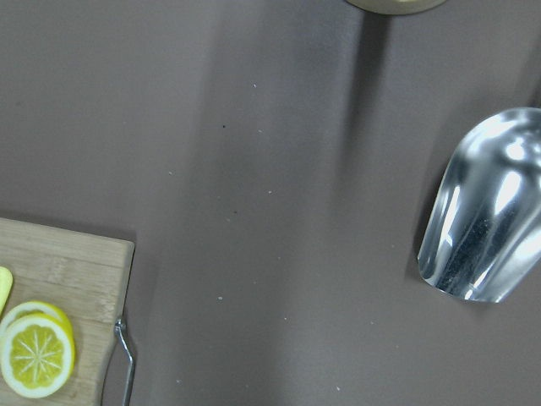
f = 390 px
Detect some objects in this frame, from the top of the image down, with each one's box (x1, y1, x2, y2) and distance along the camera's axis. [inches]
1. metal scoop: [418, 107, 541, 302], 11.3 in
2. wooden cutting board: [0, 218, 134, 406], 12.2 in
3. lemon slice: [0, 266, 13, 314], 12.2 in
4. lemon slice: [0, 300, 73, 337], 11.9 in
5. lemon slice: [0, 313, 75, 398], 11.4 in
6. metal wire hook: [114, 315, 135, 406], 12.2 in

